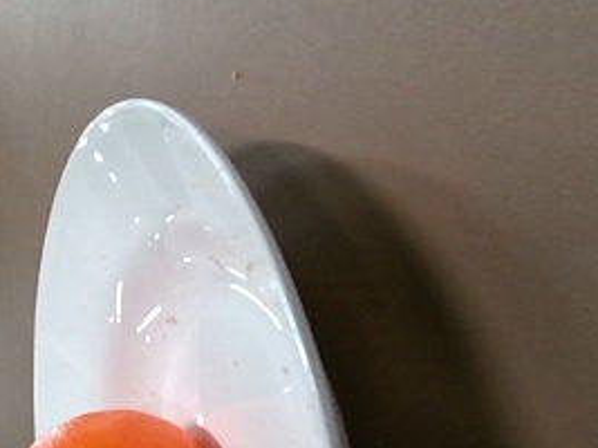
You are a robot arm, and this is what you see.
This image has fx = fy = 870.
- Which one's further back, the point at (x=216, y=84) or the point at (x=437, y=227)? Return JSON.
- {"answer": "point at (x=216, y=84)"}
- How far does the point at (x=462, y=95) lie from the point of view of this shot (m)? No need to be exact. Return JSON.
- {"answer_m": 0.17}
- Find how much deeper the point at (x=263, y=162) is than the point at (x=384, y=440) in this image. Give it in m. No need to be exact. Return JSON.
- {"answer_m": 0.05}
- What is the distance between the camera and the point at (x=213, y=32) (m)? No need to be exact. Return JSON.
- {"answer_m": 0.27}
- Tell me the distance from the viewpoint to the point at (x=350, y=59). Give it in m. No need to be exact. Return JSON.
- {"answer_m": 0.20}
